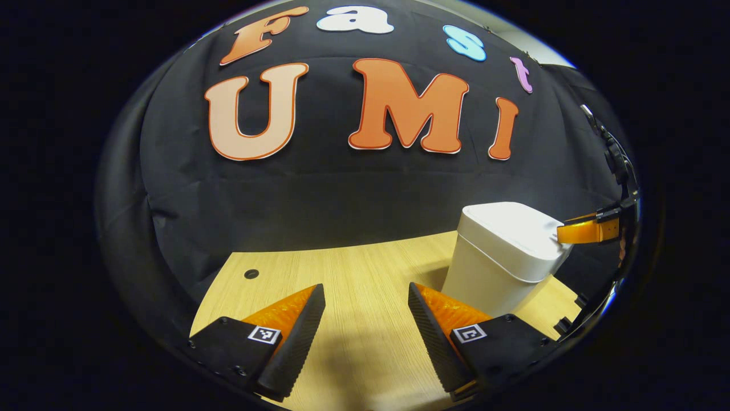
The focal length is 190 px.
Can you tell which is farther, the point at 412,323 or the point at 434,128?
the point at 434,128

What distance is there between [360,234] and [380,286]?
0.227 m

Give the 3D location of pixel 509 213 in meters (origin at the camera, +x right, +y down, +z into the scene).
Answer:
(0.337, 0.013, 0.326)

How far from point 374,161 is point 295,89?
33.3 centimetres

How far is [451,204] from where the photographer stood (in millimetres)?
679

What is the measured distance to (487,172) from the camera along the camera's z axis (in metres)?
0.638

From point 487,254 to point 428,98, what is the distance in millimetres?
509

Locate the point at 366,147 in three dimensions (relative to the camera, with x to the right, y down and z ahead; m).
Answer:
(0.006, -0.196, 0.494)

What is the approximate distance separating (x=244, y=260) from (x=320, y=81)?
71.2 centimetres

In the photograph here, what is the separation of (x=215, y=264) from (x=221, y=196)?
0.313m

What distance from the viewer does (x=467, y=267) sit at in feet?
0.975

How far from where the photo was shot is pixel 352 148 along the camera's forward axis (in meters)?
0.488

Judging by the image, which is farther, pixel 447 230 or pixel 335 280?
pixel 447 230

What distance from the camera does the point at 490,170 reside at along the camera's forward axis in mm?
638

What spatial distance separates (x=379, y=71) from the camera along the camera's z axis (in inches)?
14.70

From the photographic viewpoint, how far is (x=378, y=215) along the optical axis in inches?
24.79

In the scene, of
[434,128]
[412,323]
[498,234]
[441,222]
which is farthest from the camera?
[441,222]

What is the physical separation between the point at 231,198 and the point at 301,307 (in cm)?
53.8

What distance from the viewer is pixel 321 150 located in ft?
1.548

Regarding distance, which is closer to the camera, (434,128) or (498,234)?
(498,234)

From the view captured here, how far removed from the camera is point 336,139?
18.30 inches

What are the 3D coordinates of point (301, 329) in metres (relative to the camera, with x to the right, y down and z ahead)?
(-0.035, 0.078, 0.077)

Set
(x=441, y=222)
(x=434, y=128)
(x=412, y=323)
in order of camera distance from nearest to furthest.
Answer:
(x=412, y=323) < (x=434, y=128) < (x=441, y=222)
